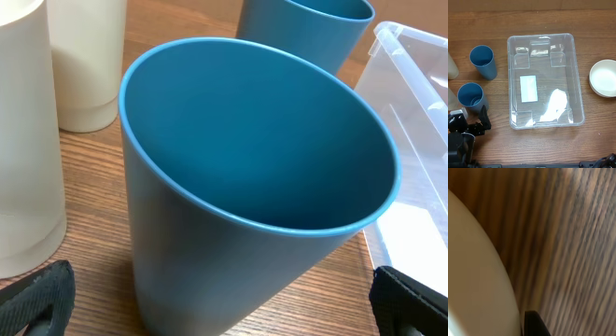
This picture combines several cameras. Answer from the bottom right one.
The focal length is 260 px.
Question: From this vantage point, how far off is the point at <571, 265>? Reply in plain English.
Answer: Maybe 4.4 inches.

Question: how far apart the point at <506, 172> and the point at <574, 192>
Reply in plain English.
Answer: 1.1 inches

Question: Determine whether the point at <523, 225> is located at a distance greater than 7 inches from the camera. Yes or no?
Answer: no

